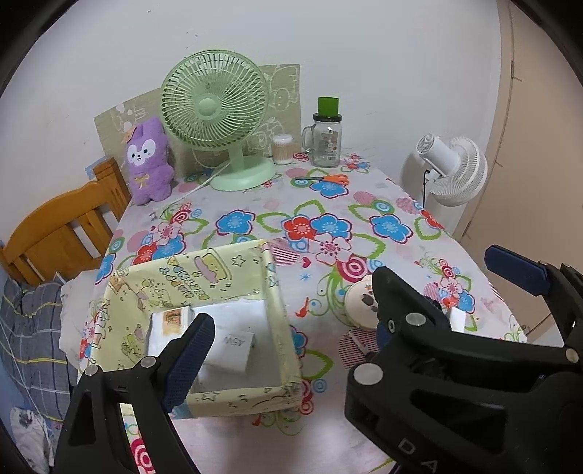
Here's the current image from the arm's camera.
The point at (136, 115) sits 399 mm from the camera.
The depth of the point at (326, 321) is 266 mm.
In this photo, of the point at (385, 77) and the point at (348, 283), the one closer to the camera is the point at (348, 283).
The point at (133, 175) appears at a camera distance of 434 mm.
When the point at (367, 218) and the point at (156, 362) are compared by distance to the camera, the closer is the point at (156, 362).
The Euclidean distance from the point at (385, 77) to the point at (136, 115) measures 753 mm.
